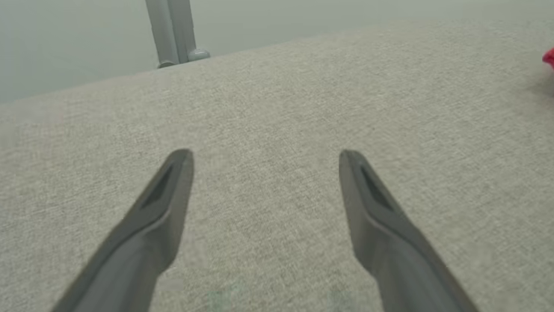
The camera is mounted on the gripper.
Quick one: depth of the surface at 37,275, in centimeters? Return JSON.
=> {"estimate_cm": 14.1}
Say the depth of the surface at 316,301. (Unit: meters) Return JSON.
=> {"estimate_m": 0.135}
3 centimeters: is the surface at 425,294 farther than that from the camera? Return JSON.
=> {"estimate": true}
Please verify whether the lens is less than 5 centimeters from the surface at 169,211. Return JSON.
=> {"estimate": false}
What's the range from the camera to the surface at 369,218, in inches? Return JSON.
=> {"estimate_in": 3.5}
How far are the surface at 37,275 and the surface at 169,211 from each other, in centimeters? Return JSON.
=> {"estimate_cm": 9.5}
